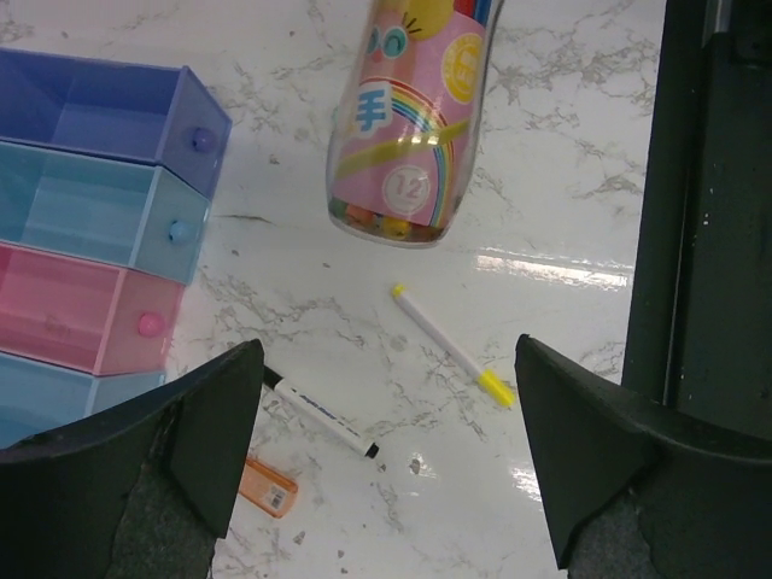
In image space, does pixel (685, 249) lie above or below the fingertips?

above

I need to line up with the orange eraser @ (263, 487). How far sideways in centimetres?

9.5 to the left

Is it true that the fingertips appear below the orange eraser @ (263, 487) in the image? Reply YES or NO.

NO

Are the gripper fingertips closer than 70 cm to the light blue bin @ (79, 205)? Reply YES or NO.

YES

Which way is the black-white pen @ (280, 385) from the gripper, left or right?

left

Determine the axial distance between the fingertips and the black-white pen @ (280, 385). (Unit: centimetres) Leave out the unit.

9.6

